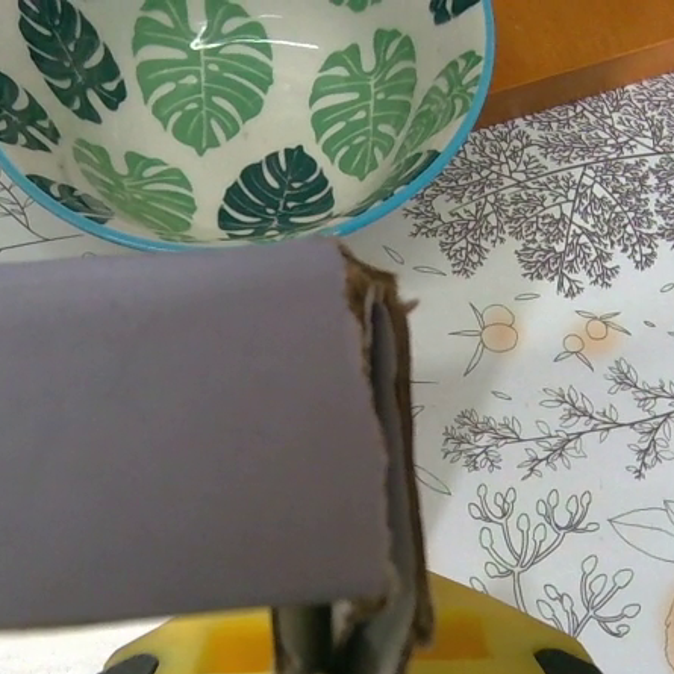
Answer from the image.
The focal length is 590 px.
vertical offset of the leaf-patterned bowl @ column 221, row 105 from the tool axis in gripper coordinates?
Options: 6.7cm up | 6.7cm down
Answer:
6.7cm up
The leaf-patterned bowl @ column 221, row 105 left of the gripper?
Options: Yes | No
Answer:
Yes
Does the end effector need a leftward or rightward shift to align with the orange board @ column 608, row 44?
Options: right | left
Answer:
right
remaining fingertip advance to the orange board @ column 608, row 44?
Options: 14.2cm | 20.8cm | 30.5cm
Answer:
14.2cm
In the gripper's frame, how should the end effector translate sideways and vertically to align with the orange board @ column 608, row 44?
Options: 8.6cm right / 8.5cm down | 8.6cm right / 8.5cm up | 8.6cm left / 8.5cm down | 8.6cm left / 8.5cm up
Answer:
8.6cm right / 8.5cm up
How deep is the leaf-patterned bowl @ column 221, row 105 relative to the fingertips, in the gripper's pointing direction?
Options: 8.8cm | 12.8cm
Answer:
12.8cm
